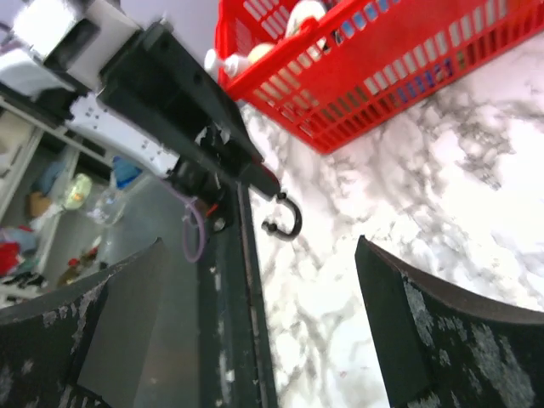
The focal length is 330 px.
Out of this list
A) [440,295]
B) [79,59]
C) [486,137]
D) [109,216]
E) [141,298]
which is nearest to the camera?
[440,295]

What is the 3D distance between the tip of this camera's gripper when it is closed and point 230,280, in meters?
0.51

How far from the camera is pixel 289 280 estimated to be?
550 mm

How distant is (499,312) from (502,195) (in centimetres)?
40.6

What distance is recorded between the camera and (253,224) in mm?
665

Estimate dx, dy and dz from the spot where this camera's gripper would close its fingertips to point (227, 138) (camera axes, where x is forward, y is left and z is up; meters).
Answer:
(0.124, 0.032, 0.074)

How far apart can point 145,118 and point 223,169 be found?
72mm

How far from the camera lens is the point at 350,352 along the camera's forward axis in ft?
1.44

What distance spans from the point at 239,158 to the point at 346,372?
0.32 meters

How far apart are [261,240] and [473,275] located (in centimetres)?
35.5

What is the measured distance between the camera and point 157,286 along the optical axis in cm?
14.0

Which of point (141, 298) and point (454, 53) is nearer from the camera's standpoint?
point (141, 298)

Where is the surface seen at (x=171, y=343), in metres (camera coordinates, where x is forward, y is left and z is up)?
(0.662, 0.205, -0.275)

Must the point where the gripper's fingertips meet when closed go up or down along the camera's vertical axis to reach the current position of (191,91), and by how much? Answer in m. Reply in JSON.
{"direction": "up", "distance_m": 0.107}

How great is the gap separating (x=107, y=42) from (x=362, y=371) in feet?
1.44

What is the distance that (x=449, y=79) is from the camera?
1.665 feet

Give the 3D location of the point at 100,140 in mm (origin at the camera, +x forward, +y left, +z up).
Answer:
(604, 316, 119)

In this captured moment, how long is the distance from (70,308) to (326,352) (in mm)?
433

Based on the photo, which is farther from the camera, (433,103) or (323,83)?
(433,103)

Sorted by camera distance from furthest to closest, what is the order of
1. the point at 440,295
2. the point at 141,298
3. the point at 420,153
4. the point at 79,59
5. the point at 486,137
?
1. the point at 420,153
2. the point at 486,137
3. the point at 79,59
4. the point at 141,298
5. the point at 440,295

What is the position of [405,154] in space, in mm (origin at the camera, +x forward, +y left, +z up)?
(516, -204, 80)

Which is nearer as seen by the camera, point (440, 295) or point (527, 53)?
point (440, 295)

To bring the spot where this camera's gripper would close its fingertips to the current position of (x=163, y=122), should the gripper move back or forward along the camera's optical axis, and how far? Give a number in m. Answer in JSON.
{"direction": "forward", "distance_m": 0.110}

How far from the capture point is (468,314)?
69mm

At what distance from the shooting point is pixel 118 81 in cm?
23.9

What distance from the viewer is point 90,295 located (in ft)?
0.29

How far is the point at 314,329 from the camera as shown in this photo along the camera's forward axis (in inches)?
19.08
